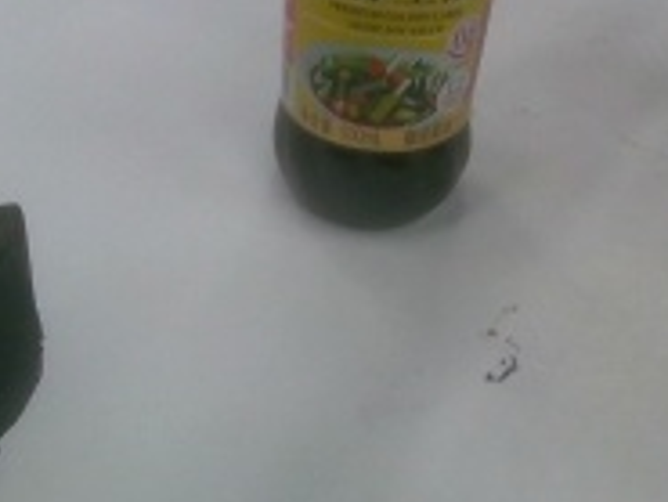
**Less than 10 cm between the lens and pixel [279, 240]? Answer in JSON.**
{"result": false}

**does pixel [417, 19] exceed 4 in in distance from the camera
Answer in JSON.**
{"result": true}

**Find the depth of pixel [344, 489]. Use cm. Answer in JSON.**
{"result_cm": 19.2}

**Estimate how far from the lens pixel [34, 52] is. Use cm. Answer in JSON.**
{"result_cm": 32.9}

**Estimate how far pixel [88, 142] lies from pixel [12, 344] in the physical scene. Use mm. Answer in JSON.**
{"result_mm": 215}

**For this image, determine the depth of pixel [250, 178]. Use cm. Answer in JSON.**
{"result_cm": 27.5}

